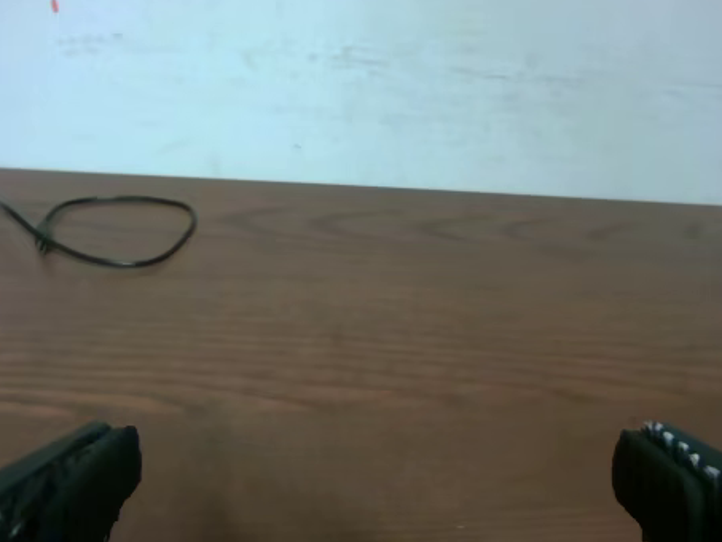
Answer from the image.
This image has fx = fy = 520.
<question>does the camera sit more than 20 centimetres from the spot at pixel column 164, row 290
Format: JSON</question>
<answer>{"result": true}</answer>
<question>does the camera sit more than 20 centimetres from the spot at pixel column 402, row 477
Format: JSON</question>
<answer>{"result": true}</answer>
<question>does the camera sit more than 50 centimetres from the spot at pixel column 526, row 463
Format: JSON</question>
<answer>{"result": false}</answer>
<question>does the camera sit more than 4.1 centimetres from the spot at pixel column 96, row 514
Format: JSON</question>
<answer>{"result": true}</answer>
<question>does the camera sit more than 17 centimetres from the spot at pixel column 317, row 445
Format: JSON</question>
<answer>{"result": true}</answer>
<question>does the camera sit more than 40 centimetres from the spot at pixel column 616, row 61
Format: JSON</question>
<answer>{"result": true}</answer>
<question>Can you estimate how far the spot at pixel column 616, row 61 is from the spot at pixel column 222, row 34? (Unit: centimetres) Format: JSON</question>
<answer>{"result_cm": 43.3}</answer>
